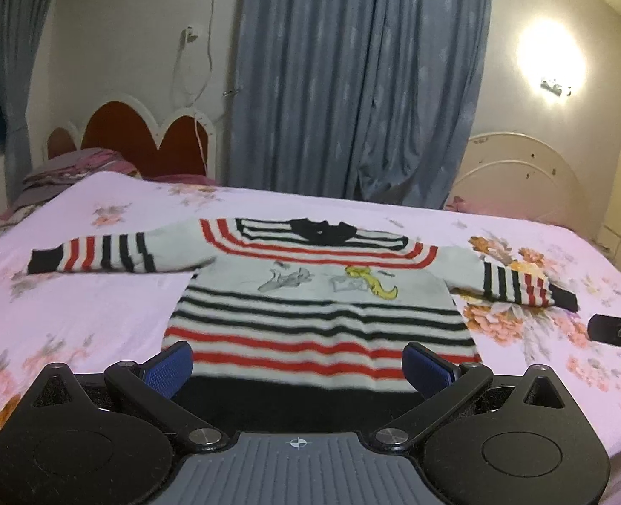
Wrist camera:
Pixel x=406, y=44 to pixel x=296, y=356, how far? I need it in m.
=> 1.89
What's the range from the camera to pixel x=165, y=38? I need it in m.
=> 1.56
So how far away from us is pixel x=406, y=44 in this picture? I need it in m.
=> 1.55
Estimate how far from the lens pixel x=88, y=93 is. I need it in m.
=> 1.64
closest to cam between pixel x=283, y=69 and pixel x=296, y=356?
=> pixel x=296, y=356
